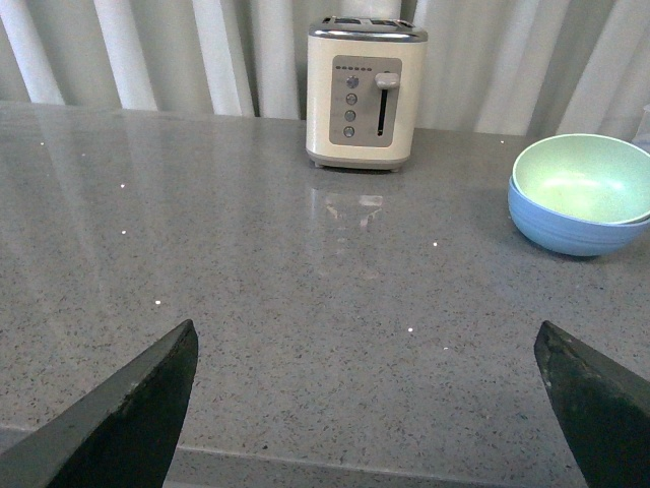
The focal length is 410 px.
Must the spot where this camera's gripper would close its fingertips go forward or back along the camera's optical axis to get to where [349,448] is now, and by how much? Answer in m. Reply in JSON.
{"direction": "forward", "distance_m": 0.131}

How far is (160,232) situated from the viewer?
0.43 metres

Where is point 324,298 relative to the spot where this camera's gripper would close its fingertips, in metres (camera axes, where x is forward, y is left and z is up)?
(0.248, 0.009, -0.020)

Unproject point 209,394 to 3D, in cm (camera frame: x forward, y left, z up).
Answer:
(26.1, 7.4, -9.4)

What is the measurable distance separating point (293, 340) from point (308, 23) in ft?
1.98

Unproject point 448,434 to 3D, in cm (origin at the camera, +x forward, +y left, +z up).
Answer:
(24.3, -7.5, -11.1)

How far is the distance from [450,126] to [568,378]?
2.480ft

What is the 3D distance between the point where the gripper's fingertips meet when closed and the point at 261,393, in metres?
0.18

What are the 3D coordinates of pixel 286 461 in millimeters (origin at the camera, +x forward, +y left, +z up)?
(226, 21, -118)

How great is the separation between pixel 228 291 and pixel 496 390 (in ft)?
0.73

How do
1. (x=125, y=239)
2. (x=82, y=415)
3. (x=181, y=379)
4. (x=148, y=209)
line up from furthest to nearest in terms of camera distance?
(x=148, y=209), (x=125, y=239), (x=181, y=379), (x=82, y=415)

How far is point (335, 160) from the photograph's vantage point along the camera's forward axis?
0.57 metres

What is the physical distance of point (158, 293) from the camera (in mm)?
347

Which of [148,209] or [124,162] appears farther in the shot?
[124,162]

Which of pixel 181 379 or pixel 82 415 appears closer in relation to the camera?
pixel 82 415

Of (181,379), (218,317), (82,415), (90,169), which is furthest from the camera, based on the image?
(90,169)

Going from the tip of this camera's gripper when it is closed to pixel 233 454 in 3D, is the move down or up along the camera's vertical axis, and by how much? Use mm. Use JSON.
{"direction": "down", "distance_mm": 95}

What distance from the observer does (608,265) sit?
408 mm

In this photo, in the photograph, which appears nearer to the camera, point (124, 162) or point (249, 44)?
point (124, 162)

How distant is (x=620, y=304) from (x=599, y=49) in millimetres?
536

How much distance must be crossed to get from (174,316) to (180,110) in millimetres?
610

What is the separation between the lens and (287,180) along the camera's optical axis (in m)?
0.56

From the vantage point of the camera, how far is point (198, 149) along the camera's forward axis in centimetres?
64.4

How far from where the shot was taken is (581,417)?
3.30 inches

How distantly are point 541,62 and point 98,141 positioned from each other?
0.76 metres

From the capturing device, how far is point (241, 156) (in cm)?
62.9

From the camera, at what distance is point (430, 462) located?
0.746 feet
